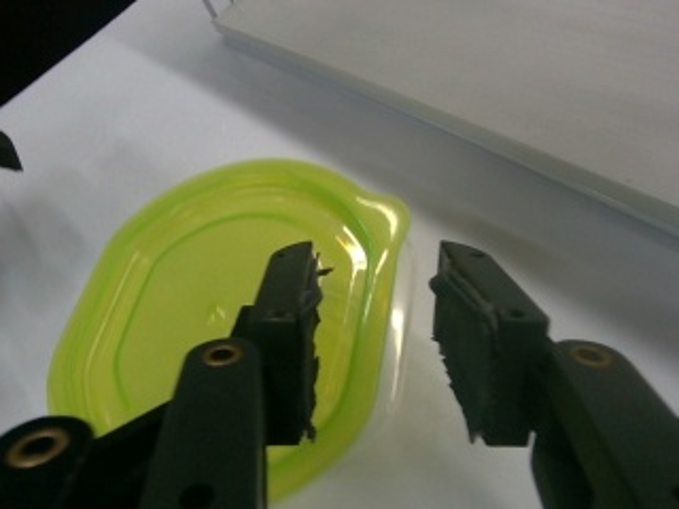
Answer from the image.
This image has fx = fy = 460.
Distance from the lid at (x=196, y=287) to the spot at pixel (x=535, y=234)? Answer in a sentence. Measured point to point, the spot at pixel (x=535, y=234) and the lid at (x=196, y=287) are 14.8 cm apart.
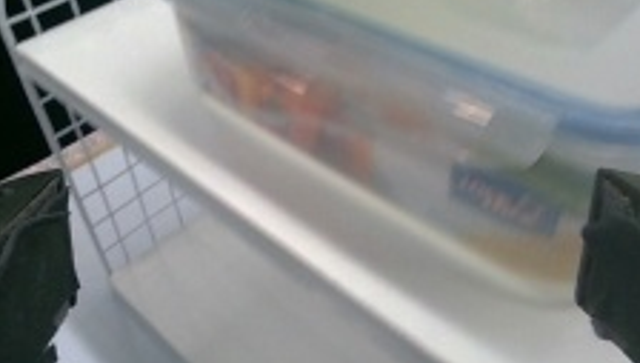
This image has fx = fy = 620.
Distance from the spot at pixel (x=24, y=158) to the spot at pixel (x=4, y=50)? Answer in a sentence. Measured point to point, the spot at pixel (x=4, y=50) and the spot at pixel (x=24, y=158) are 24.0 cm apart.
